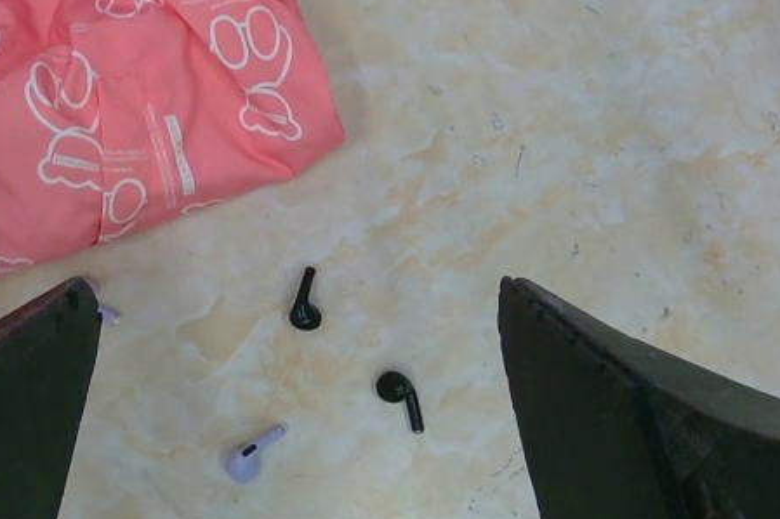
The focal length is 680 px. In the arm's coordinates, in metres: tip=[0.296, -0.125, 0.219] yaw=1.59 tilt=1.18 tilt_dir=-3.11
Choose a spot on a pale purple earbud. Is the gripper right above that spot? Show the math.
Pale purple earbud: at (251, 452)
Spot straight below the gripper: (321, 370)
Gap right in the image: about -0.033 m
Gap up in the image: about -0.038 m
Image right, in the arm's axes = (cos(yaw), sin(yaw)) = (cos(1.59), sin(1.59)) = (-0.019, 1.000)
Image up, in the arm's axes = (-sin(yaw), cos(yaw)) = (-1.000, -0.019)
Move = gap right * image right + gap up * image up = -0.033 * (-0.019, 1.000) + (-0.038) * (-1.000, -0.019) = (0.039, -0.032) m
Target = tip + move = (0.296, -0.125) + (0.039, -0.032) = (0.335, -0.157) m
Distance to move = sqrt(0.039^2 + (-0.032)^2) = 0.050 m
Lined up (within 0.02 m)? 0.050 >= 0.02, so no
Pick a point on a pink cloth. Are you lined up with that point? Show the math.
Pink cloth: at (26, 52)
Spot straight below the gripper: (321, 370)
Gap right in the image: about -0.129 m
Gap up in the image: about 0.135 m
Image right, in the arm's axes = (cos(yaw), sin(yaw)) = (cos(1.59), sin(1.59)) = (-0.019, 1.000)
Image up, in the arm's axes = (-sin(yaw), cos(yaw)) = (-1.000, -0.019)
Move = gap right * image right + gap up * image up = -0.129 * (-0.019, 1.000) + 0.135 * (-1.000, -0.019) = (-0.133, -0.132) m
Target = tip + move = (0.296, -0.125) + (-0.133, -0.132) = (0.163, -0.257) m
Distance to move = sqrt((-0.133)^2 + (-0.132)^2) = 0.187 m
Lined up (within 0.02 m)? 0.187 >= 0.02, so no
